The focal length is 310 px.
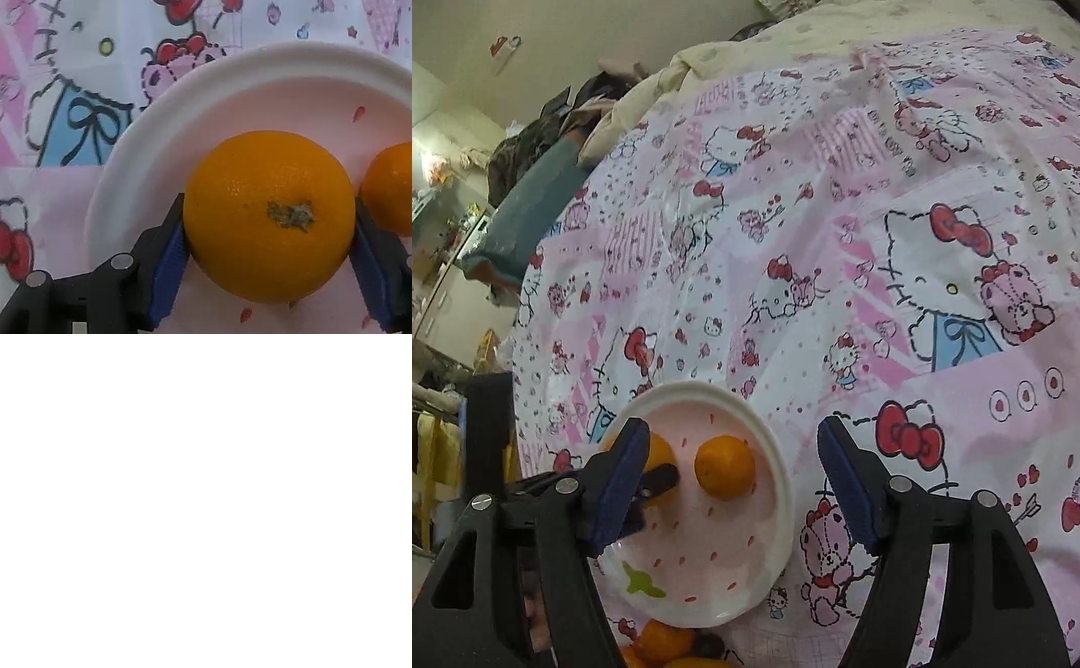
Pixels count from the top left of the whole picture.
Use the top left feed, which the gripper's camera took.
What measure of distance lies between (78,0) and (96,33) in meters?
0.028

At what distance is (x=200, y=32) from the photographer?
0.140 m

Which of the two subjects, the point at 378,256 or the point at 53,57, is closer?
the point at 378,256

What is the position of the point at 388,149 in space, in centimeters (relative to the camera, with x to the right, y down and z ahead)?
(8.0, -0.6, 12.0)

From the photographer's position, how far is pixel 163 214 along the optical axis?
0.433 feet

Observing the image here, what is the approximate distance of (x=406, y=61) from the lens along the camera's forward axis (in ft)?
0.448

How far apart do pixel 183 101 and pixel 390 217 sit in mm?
101

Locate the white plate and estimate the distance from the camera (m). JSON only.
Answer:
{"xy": [146, 153], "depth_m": 0.123}

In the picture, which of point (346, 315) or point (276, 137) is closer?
point (276, 137)

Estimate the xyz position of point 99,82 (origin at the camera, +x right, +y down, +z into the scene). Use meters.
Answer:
(-0.052, -0.038, 0.139)

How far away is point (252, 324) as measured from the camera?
0.137 metres

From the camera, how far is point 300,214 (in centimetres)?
8.3

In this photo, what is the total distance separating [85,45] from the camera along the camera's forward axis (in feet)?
0.459

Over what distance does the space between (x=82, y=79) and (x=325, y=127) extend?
0.119m

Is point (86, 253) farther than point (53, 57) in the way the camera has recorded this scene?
No

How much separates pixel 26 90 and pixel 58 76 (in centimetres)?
2.0

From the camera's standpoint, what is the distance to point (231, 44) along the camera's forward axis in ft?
0.449

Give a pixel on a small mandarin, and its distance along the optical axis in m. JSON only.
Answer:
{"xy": [407, 188], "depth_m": 0.110}

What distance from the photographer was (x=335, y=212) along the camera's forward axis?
85 mm
